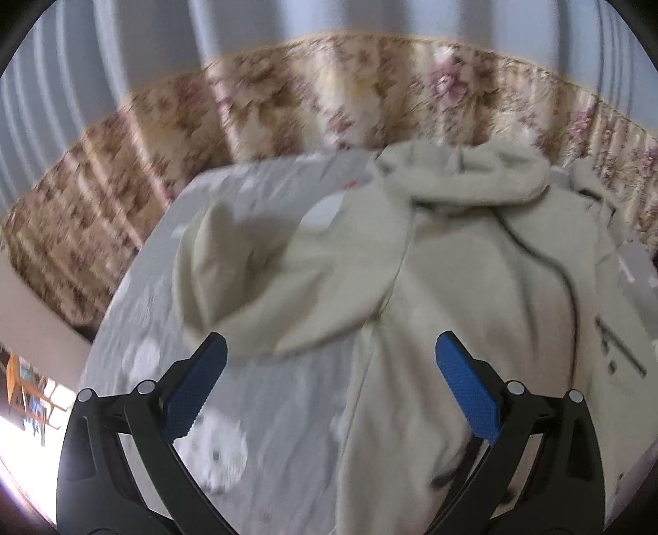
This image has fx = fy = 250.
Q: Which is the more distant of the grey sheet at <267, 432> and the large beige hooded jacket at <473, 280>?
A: large beige hooded jacket
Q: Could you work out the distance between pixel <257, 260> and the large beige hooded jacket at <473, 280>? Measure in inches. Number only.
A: 8.4
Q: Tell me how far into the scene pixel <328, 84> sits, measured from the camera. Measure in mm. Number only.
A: 388
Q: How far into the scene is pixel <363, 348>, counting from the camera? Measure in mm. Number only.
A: 205
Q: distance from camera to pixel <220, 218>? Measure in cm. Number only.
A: 21.4
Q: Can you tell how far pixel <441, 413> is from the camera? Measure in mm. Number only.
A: 152
